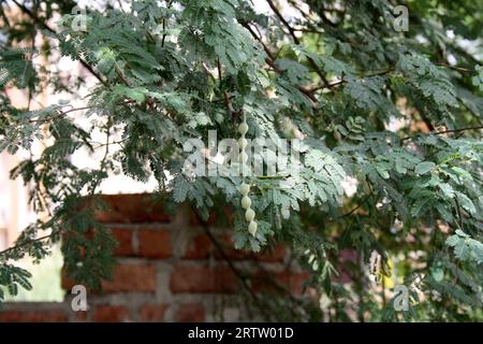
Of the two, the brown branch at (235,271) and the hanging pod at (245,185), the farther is the brown branch.
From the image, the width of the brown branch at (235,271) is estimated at 1 centimetre.
